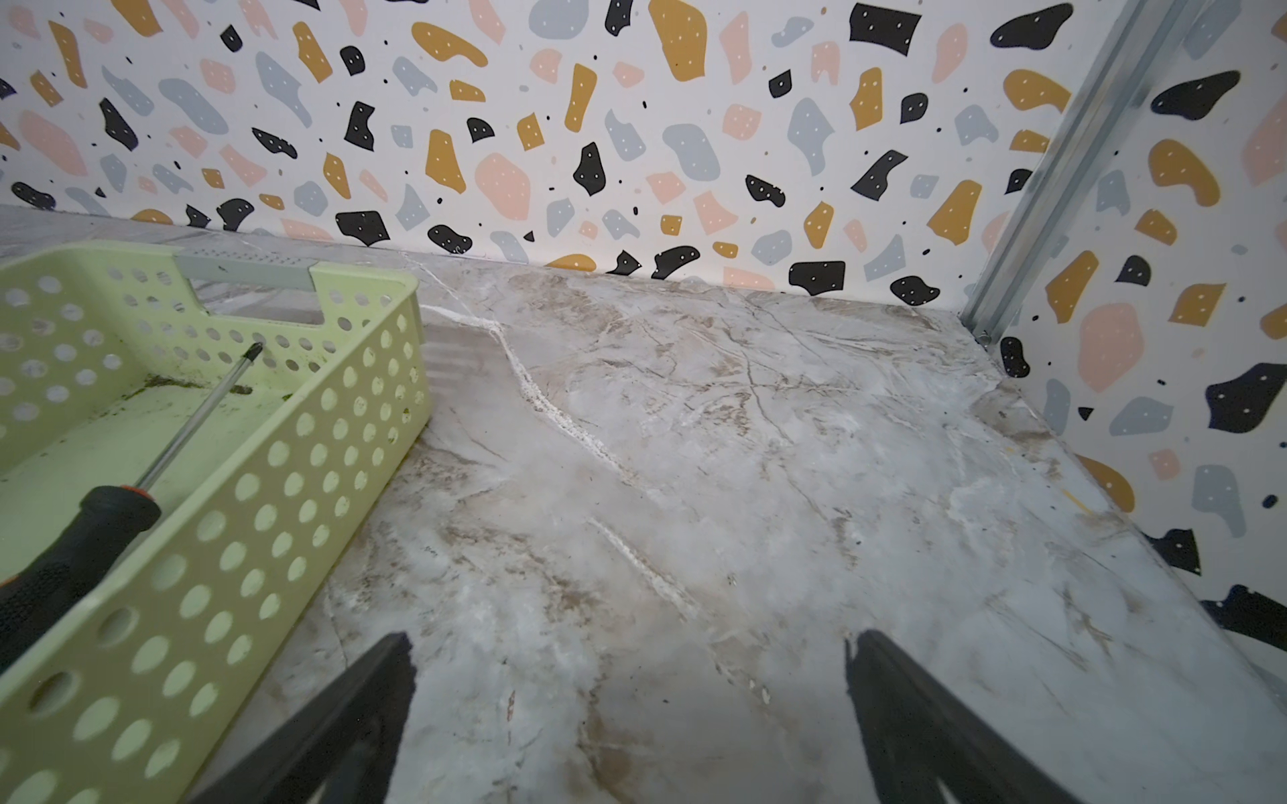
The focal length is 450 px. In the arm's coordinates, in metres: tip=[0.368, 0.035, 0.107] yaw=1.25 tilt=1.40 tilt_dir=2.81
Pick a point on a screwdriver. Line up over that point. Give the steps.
Screwdriver: pixel (118, 509)
Where the gripper would land: (611, 801)
Gap right in the image ~ -0.209 m
Gap up in the image ~ 0.082 m
Image right, in the arm's axes = (cos(yaw), sin(yaw)) = (cos(1.25), sin(1.25)) = (0.315, 0.949)
Image up, in the arm's axes = (-sin(yaw), cos(yaw)) = (-0.949, 0.315)
Move = gap right * image right + gap up * image up = -0.209 * (0.315, 0.949) + 0.082 * (-0.949, 0.315) = (-0.144, -0.173) m
New position = tip + move = (0.368, 0.035) + (-0.144, -0.173) = (0.224, -0.138) m
Length of the move = sqrt((-0.144)**2 + (-0.173)**2) = 0.225 m
Lined up to begin with (within 0.02 m)? 0.225 >= 0.02, so no
